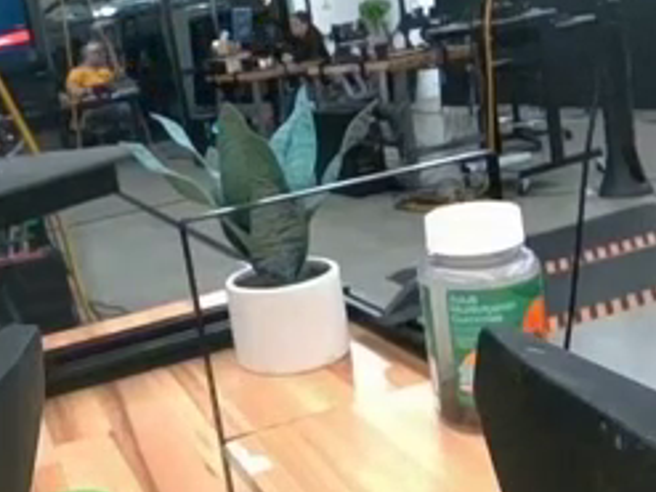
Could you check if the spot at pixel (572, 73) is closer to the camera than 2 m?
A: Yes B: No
B
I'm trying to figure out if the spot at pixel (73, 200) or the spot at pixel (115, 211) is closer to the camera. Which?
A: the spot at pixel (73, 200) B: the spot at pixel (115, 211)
A
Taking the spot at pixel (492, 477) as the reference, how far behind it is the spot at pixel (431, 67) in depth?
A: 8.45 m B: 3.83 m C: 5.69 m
B
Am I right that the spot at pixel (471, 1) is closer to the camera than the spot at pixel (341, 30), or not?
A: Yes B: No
A
